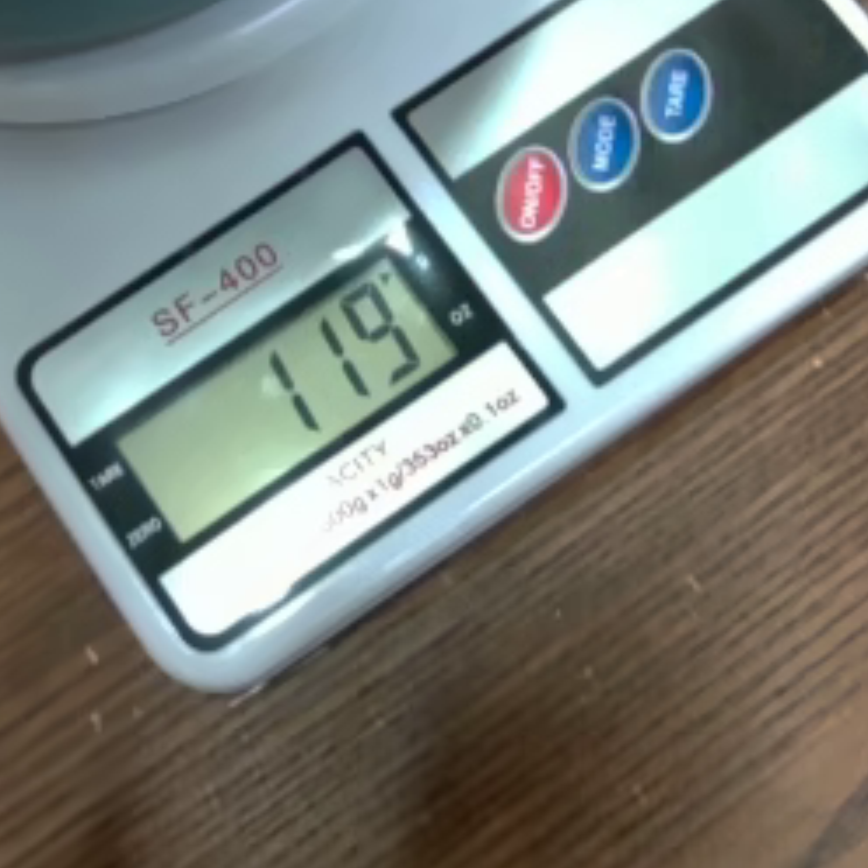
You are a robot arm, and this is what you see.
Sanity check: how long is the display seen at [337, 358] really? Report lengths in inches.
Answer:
About 2.0 inches, I think.
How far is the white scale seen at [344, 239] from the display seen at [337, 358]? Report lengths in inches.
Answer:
0.8 inches
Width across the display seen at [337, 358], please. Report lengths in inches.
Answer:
0.8 inches, roughly.
